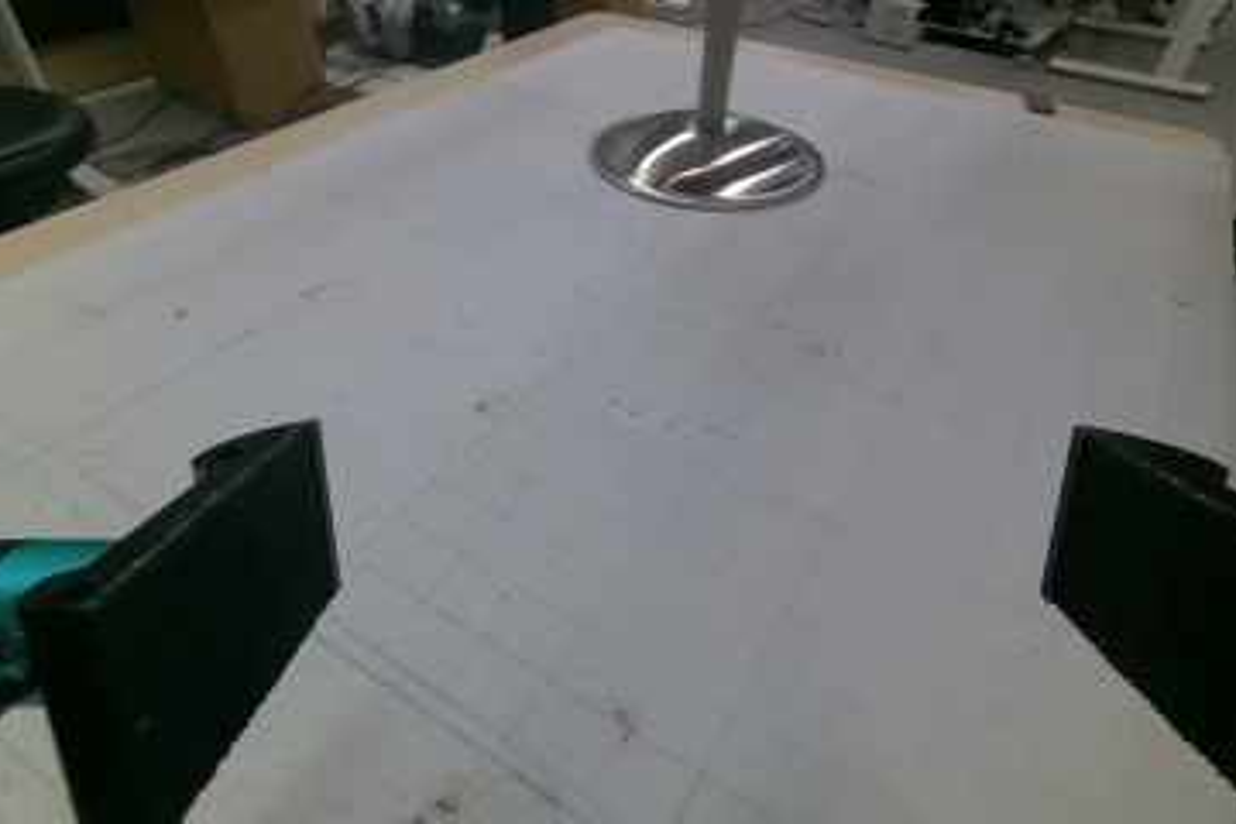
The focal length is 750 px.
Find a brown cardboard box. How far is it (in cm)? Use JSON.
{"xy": [231, 49], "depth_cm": 184.7}
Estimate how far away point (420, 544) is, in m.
0.243
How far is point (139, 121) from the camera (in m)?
1.950
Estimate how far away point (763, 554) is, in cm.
24.5
